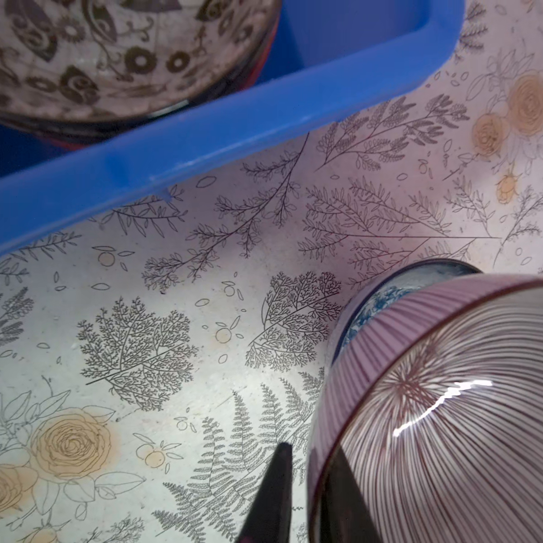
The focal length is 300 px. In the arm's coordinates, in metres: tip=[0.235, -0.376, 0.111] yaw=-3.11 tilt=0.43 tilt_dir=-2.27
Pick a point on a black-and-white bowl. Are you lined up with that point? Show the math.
Black-and-white bowl: at (75, 57)
Going straight down, the gripper lands at: (258, 346)
Offset right in the picture: about -0.066 m
Offset up in the picture: about 0.120 m
Picture right, in the arm's axes = (cos(yaw), sin(yaw)) = (cos(-3.11), sin(-3.11)) = (-1.000, -0.032)
Picture up, in the arm's axes = (-sin(yaw), cos(yaw)) = (0.032, -1.000)
Move = offset right * picture right + offset up * picture up = -0.066 * (-1.000, -0.032) + 0.120 * (0.032, -1.000) = (0.070, -0.118) m
Target = tip + move = (0.235, -0.376) + (0.070, -0.118) = (0.305, -0.494) m
Length of the move = sqrt(0.070^2 + (-0.118)^2) = 0.137 m
Lined up (within 0.02 m)? 0.137 >= 0.02, so no
